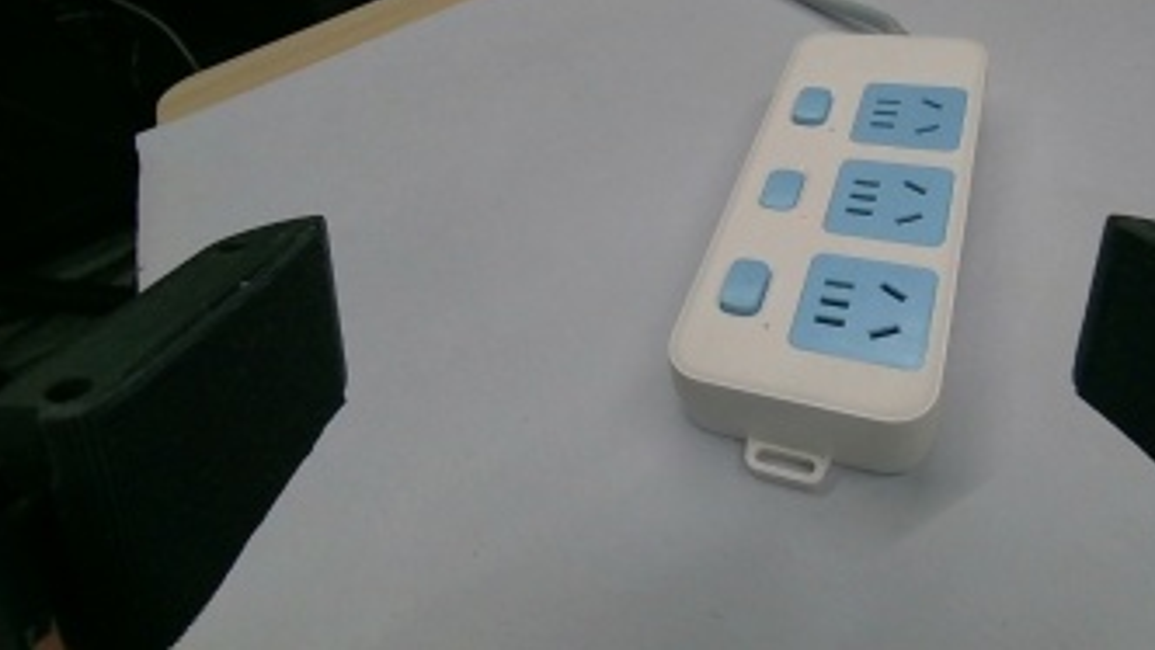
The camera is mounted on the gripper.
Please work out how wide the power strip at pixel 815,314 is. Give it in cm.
around 6.9 cm
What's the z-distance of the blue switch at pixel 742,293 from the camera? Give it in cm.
around 21.1 cm
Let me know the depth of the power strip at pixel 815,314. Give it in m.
around 0.203 m
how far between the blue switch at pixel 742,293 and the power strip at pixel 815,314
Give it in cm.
around 2.1 cm
